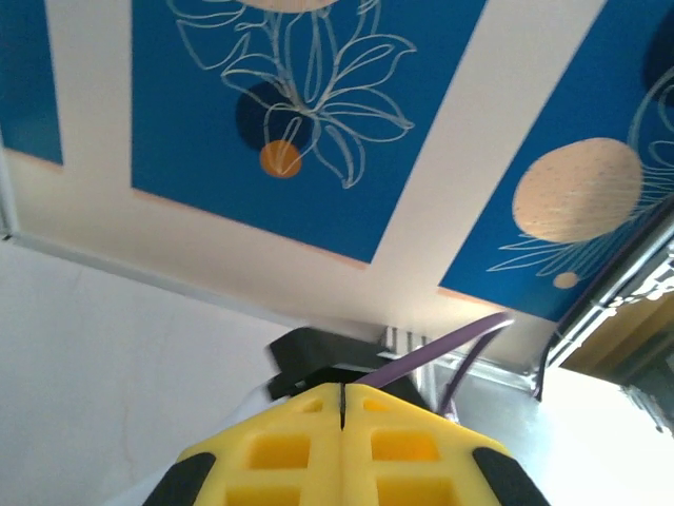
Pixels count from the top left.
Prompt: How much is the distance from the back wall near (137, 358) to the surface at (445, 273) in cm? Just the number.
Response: 49.6

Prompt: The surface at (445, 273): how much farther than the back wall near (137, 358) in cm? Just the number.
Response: 11.8

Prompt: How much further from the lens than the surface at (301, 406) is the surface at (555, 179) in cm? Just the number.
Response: 50.7

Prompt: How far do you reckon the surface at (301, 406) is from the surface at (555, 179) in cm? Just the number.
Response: 61.3

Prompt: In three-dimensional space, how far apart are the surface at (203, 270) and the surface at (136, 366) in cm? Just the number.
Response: 22.5

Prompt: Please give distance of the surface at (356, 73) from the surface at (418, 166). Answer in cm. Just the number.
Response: 15.5

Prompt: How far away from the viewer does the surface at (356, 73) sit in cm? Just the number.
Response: 53.5

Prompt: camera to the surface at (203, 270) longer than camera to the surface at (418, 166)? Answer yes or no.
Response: yes

